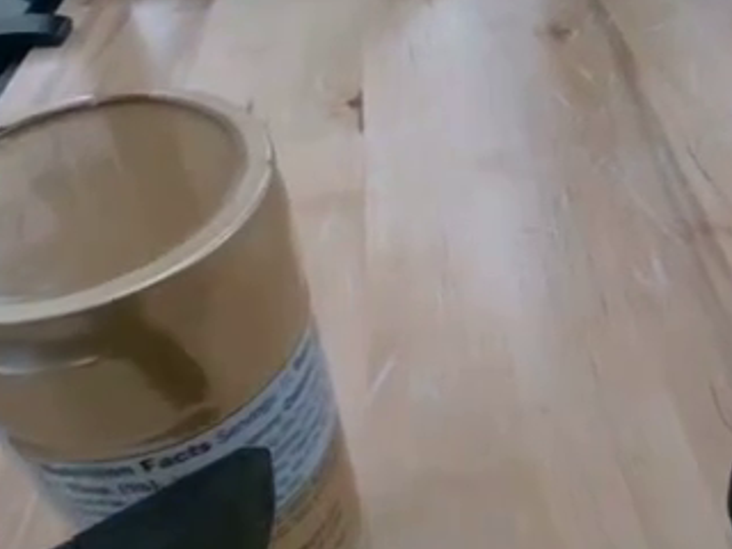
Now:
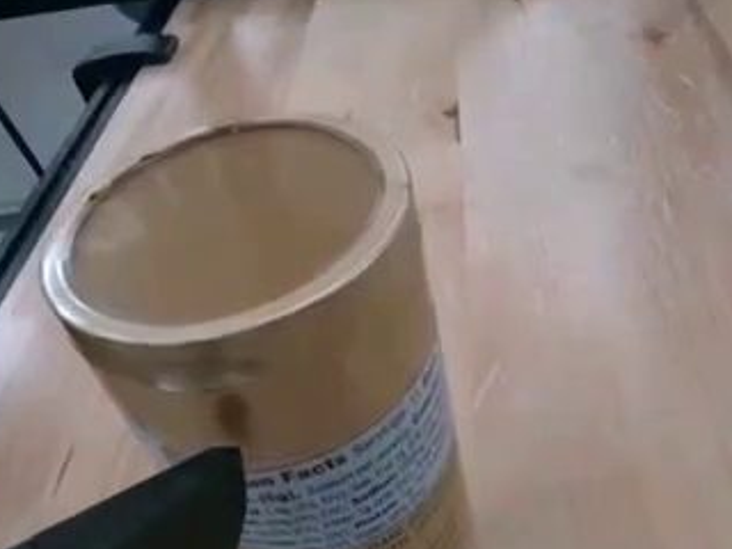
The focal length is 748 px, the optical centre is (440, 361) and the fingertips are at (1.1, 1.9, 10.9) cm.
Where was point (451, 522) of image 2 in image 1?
[335, 513]
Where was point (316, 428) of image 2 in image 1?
[178, 414]
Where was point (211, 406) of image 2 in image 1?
[59, 389]
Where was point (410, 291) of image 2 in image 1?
[274, 268]
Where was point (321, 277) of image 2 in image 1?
[174, 252]
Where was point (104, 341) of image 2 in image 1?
out of view
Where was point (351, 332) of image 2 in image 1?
[207, 310]
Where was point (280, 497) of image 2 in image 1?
[141, 487]
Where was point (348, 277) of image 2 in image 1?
[203, 252]
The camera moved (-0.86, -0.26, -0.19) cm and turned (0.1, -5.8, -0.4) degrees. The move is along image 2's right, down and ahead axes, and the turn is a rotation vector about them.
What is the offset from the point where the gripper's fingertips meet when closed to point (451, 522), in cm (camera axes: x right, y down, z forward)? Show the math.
Match in image 1: (335, 513)
Lens distortion: small
With the camera's turn undone = (335, 513) rotated by (-0.1, 5.8, 0.4) degrees = (410, 513)
Shift in x = 410 - 451 = -41 px
Pixels from centre = 410 - 440 = -30 px
Depth = (focal length * move right - pixels from centre * move ahead) / shift = (748 * (-0.86) - (-30) * (-0.19)) / (-41) = (-643.28 - 5.7) / (-41) = -648.98 / (-41) = 15.8 cm
Right of the camera = (x - centre x) * depth / focal length = (451 - 440) * 15.8 / 748 = 0.2 cm
Down from the camera = (y - centre y) * depth / focal length = (522 - 361) * 15.8 / 748 = 3.4 cm
From the fingertips = (right, down, depth) - fingertips = (0.2, 3.4, 15.8) - (1.1, 1.9, 10.9) = (-0.9, 1.5, 4.9) cm
Between the fingers? no
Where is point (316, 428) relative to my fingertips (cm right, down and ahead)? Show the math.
Match in image 1: (178, 414)
Lens distortion: small
With the camera's turn undone = (178, 414) rotated by (-0.1, 5.8, 0.4) degrees = (260, 412)
Shift in x = 260 - 316 = -56 px
Pixels from centre = 260 - 440 = -180 px
Depth = (focal length * move right - pixels from centre * move ahead) / shift = (748 * (-0.86) - (-180) * (-0.19)) / (-56) = (-643.28 - 34.2) / (-56) = -677.48 / (-56) = 12.1 cm
Right of the camera = (x - centre x) * depth / focal length = (316 - 440) * 12.1 / 748 = -2.0 cm
Down from the camera = (y - centre y) * depth / focal length = (428 - 361) * 12.1 / 748 = 1.1 cm
From the fingertips = (right, down, depth) - fingertips = (-2.0, 1.1, 12.1) - (1.1, 1.9, 10.9) = (-3.1, -0.8, 1.2) cm
Between the fingers? maybe
